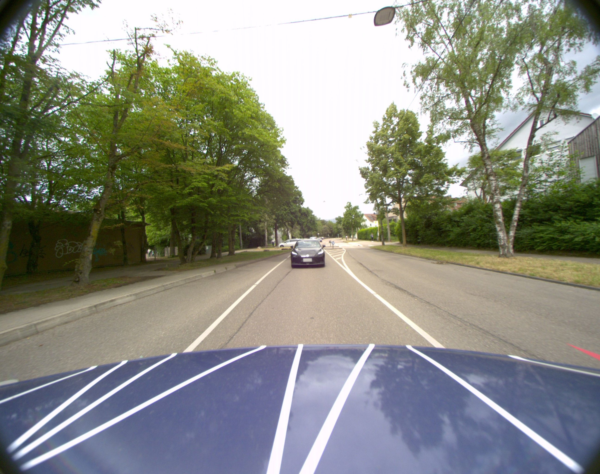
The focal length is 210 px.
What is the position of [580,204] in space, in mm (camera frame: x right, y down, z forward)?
(12766, -1591, 9617)

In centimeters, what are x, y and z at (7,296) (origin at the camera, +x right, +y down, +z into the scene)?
(-937, 183, 671)

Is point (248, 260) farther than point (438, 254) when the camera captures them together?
Yes

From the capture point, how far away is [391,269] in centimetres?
1001

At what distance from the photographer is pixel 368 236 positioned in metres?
50.1

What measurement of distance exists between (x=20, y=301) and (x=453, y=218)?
79.4 feet

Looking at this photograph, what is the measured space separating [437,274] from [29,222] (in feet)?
62.9

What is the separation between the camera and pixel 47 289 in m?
8.48

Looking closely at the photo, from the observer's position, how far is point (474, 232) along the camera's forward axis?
14.9 meters

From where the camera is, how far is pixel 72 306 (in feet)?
18.5

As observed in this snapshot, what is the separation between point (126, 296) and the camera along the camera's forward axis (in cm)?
617

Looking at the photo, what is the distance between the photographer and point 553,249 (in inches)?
404

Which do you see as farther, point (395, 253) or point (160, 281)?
point (395, 253)

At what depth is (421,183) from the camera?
18851 millimetres

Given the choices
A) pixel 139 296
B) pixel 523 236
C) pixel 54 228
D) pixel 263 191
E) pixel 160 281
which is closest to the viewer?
pixel 139 296

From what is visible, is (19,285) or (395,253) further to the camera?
(395,253)

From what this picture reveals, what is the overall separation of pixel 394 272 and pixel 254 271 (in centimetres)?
679

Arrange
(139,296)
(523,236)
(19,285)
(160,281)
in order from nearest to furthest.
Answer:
(139,296), (160,281), (19,285), (523,236)

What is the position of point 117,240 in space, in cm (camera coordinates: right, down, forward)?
(-1548, 12, 1777)

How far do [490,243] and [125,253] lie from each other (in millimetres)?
26352

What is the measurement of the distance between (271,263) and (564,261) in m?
14.2

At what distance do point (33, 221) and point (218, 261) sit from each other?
381 inches

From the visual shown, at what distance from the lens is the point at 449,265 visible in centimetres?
1070
